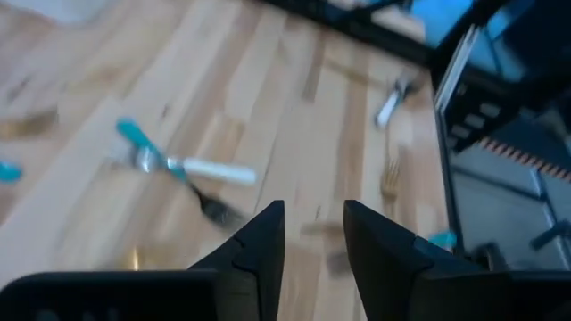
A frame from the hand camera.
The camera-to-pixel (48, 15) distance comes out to 384 mm.
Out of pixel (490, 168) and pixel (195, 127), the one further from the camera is pixel (490, 168).
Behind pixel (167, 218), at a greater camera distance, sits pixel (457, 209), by 125 mm.
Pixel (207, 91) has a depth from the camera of 409 mm.
